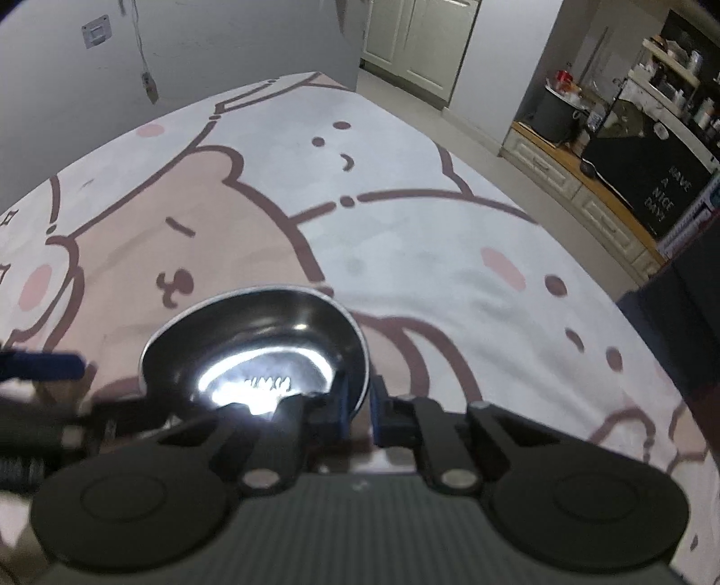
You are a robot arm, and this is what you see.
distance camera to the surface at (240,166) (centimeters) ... 28.2
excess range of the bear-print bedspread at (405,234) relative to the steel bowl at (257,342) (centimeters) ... 9.9
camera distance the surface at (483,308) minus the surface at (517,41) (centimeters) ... -90.9
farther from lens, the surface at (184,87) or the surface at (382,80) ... surface at (382,80)
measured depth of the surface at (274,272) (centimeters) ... 22.9
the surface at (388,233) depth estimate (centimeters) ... 26.1
